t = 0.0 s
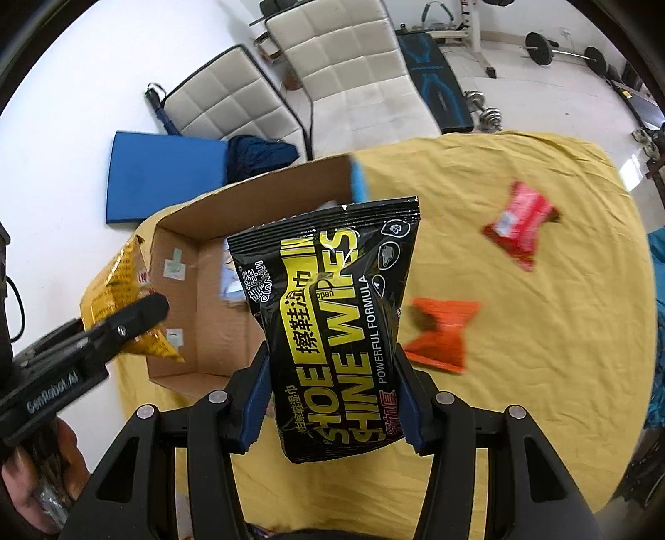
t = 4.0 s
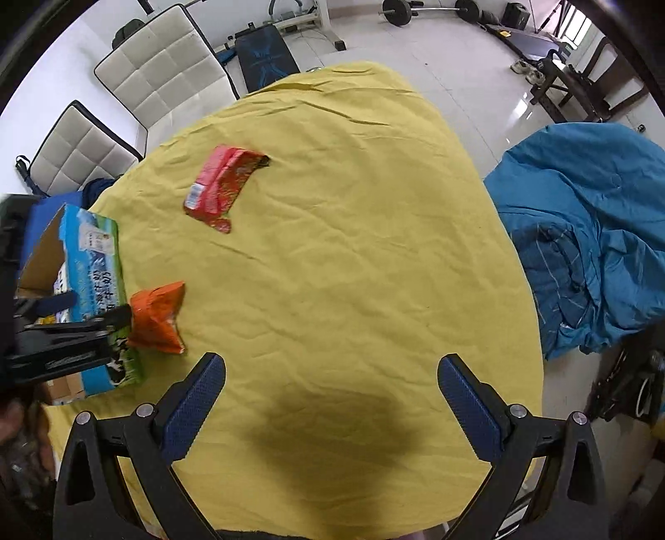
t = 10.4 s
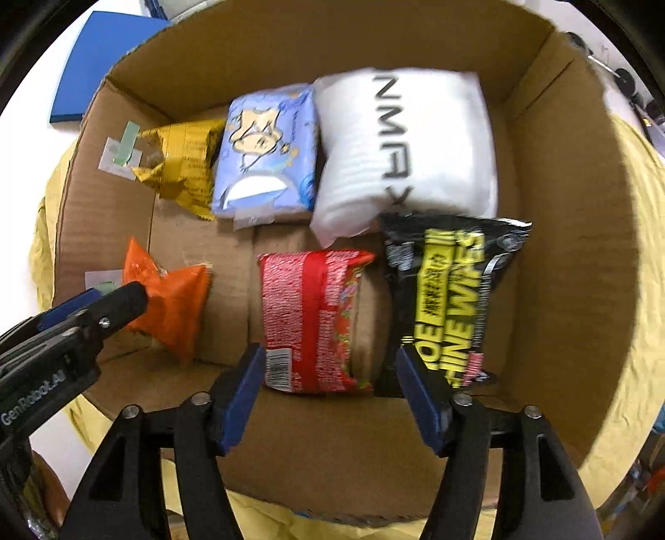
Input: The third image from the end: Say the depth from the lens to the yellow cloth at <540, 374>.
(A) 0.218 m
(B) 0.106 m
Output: (A)
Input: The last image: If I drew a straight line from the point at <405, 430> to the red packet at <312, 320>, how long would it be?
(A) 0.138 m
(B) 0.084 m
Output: (B)
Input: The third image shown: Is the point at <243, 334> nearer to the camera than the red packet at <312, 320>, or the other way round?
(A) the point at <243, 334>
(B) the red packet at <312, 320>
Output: (B)
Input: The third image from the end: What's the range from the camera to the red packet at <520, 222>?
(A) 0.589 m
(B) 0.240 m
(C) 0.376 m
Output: (B)
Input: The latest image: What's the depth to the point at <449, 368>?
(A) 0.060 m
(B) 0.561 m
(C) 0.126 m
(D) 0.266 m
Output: (C)
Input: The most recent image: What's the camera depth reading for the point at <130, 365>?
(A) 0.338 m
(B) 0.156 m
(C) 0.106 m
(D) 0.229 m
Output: (B)
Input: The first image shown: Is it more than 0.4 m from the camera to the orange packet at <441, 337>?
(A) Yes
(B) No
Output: (B)
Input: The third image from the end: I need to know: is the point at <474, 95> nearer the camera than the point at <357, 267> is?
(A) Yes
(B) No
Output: (B)
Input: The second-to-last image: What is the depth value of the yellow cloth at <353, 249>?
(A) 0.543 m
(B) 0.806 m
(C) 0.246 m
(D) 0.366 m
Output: (C)
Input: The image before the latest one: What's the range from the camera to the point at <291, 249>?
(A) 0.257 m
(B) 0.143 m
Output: (A)
